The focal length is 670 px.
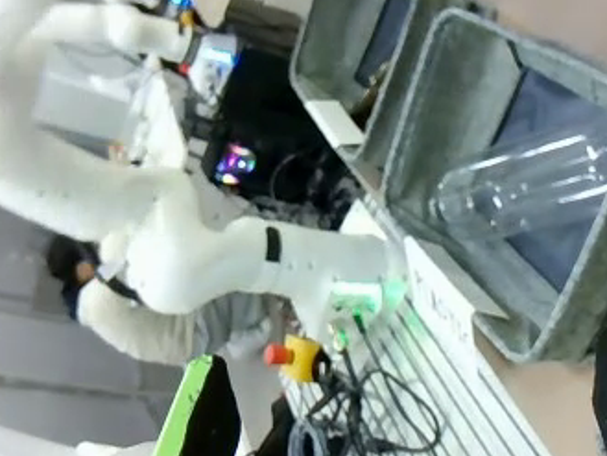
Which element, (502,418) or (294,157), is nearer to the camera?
(502,418)

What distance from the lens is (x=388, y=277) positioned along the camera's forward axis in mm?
1054

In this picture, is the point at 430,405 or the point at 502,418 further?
the point at 430,405

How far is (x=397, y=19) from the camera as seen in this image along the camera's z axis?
91.8 centimetres

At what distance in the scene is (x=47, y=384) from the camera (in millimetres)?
3873

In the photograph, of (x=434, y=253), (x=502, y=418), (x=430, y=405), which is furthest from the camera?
(x=430, y=405)

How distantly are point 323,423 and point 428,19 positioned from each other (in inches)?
27.52

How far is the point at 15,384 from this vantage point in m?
3.74

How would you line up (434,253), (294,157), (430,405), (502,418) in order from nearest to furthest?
(434,253) → (502,418) → (430,405) → (294,157)

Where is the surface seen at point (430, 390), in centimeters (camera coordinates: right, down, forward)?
(17.4, 22.8, 90.8)

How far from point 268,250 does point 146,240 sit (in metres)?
0.19

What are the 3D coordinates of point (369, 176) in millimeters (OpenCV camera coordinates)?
(77, -60, 781)

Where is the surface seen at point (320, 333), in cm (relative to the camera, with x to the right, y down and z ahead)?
(2.5, 17.4, 110.0)

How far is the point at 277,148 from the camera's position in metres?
2.80

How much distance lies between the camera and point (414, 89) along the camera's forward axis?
65.5 centimetres

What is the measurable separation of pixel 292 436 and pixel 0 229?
435.5cm

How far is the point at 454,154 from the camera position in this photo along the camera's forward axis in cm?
69.6

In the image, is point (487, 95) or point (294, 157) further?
point (294, 157)

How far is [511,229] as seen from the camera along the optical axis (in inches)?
24.10

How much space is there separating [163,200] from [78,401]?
3.42 metres

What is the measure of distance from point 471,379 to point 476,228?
0.27 m

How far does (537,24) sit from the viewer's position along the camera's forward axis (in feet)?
2.14

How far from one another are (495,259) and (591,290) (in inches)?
6.88
